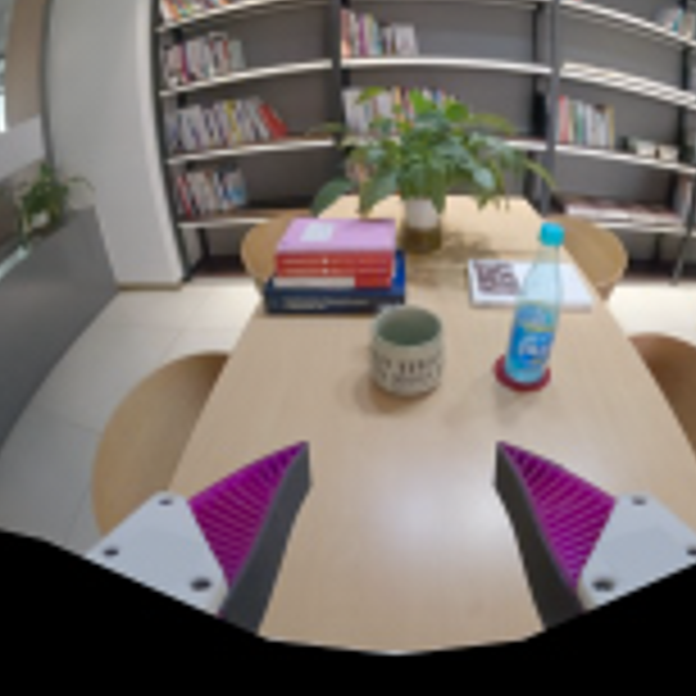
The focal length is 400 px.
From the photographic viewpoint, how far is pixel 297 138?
1.939m

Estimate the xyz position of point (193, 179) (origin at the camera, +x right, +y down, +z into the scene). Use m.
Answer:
(-0.980, -0.987, 2.153)

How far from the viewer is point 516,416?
0.488 m

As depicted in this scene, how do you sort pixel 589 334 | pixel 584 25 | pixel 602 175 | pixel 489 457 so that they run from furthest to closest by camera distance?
pixel 602 175 > pixel 584 25 > pixel 589 334 > pixel 489 457

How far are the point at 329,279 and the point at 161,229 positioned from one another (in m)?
1.951

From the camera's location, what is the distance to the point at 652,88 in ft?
4.241

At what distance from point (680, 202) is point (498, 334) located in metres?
2.346

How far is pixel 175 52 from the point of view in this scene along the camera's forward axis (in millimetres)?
1628

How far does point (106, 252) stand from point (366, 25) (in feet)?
7.053

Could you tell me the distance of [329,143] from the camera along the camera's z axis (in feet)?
6.171

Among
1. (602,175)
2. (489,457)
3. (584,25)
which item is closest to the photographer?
(489,457)

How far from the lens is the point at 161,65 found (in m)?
1.646

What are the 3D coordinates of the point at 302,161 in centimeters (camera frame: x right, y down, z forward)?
(-29.6, -109.7, 218.2)

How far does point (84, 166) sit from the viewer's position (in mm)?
1929

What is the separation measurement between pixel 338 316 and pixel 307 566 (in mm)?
450

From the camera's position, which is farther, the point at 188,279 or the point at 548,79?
the point at 188,279

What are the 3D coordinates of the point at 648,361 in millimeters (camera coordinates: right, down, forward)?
(588, 48, 625)

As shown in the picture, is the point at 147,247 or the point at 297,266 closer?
the point at 297,266

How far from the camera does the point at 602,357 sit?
0.548 m

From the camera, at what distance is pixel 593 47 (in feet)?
4.615

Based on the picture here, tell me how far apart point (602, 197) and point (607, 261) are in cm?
155.1

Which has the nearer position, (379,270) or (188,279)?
(379,270)

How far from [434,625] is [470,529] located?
0.117 meters
